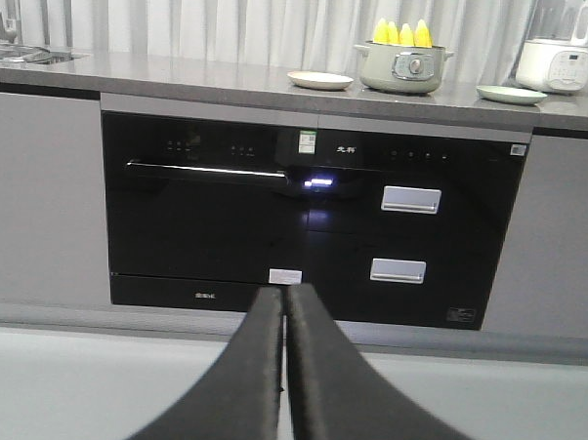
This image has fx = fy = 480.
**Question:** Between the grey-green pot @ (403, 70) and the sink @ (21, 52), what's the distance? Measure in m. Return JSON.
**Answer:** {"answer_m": 1.21}

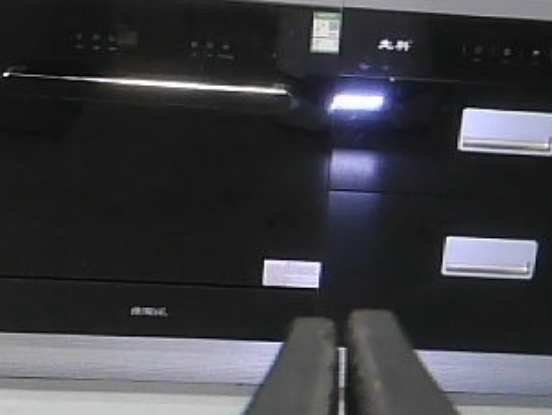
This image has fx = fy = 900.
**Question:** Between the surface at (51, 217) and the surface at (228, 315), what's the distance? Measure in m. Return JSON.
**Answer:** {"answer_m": 0.35}

